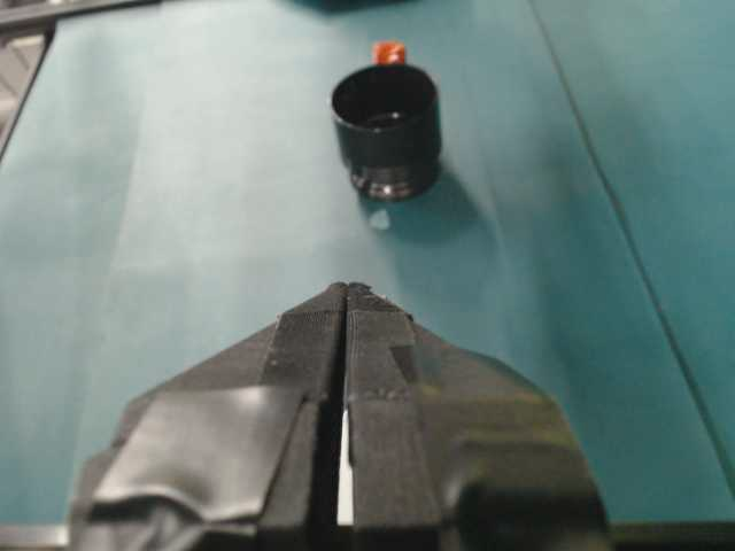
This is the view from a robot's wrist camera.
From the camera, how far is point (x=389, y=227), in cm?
48.7

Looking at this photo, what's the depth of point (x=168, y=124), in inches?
23.9

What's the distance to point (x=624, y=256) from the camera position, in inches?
17.4

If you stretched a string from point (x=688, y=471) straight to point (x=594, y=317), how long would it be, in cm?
10.4

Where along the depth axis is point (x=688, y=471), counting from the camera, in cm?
34.7

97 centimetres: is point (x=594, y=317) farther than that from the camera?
nope

